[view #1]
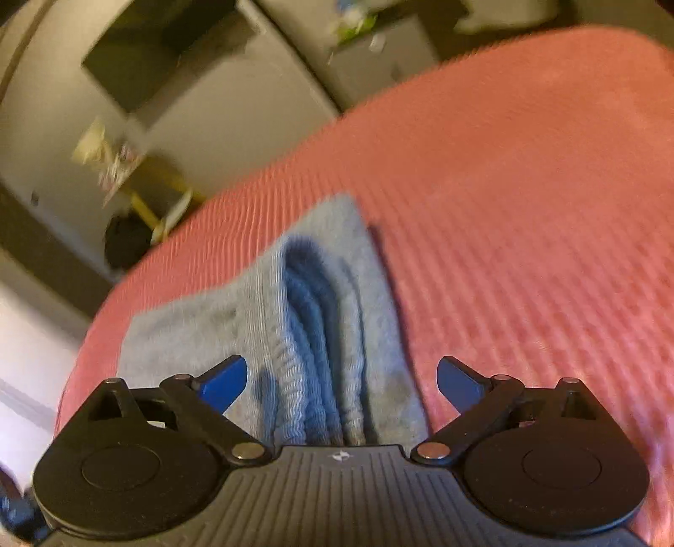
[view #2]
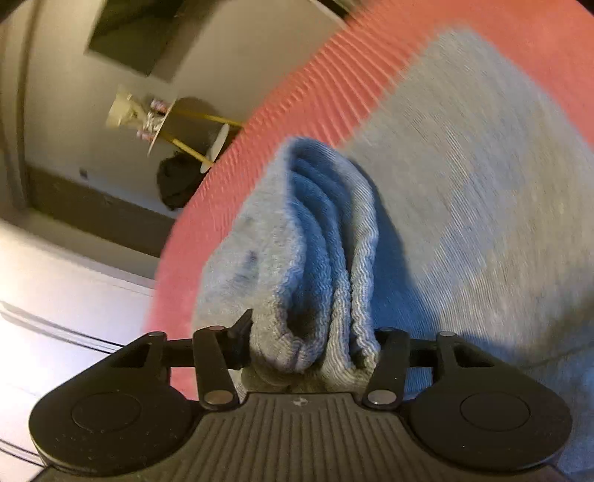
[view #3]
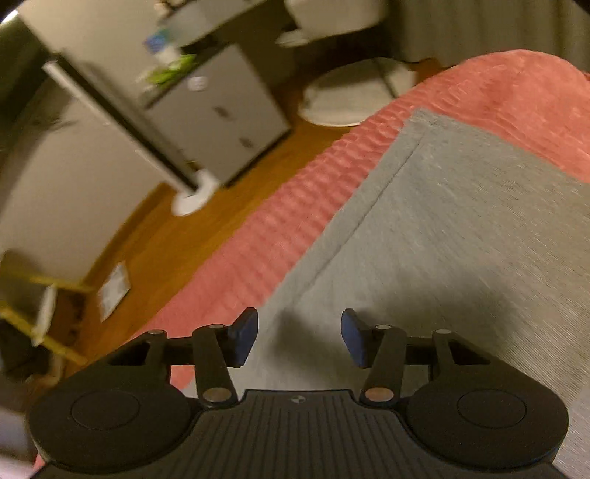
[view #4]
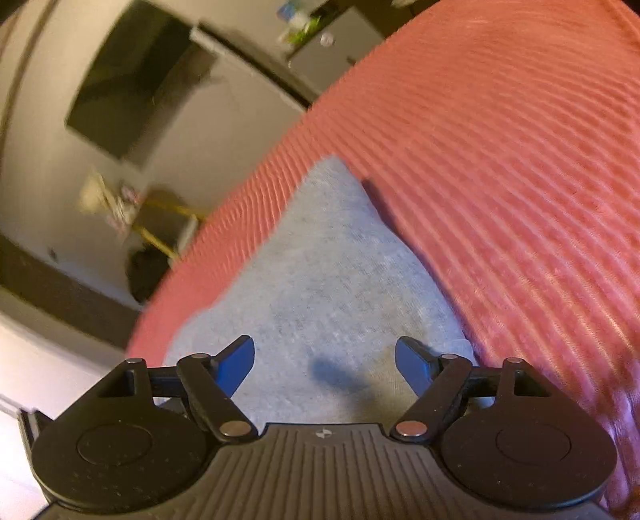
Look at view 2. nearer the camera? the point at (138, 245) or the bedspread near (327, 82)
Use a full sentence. Of the point at (138, 245) and the bedspread near (327, 82), the camera is closer to the bedspread near (327, 82).
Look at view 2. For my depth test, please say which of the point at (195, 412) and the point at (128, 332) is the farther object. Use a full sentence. Of the point at (195, 412) and the point at (128, 332), the camera is farther from the point at (128, 332).
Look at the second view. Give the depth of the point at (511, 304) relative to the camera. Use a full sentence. The distance between the lens and the point at (511, 304) is 9.7 cm.
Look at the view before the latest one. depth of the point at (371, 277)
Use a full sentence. Along the camera's viewing axis, the point at (371, 277) is 18.6 cm out.
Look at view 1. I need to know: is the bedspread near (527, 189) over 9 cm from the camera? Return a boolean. true
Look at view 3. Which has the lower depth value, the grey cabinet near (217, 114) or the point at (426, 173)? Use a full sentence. Measured from the camera, the closer of the grey cabinet near (217, 114) and the point at (426, 173) is the point at (426, 173).
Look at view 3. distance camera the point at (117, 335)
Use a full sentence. Seen from the camera, the point at (117, 335) lies at a depth of 114.2 cm.
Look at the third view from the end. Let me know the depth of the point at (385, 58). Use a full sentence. From the lens, the point at (385, 58) is about 25.7 cm away.
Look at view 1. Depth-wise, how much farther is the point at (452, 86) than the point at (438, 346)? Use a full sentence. The depth offset of the point at (452, 86) relative to the point at (438, 346) is 15.8 cm.
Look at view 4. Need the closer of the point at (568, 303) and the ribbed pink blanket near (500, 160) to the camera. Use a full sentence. Weighing the point at (568, 303) against the ribbed pink blanket near (500, 160) for camera distance, the nearer is the point at (568, 303).
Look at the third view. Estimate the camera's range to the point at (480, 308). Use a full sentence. The distance from the camera to the point at (480, 308) is 14.1 cm.
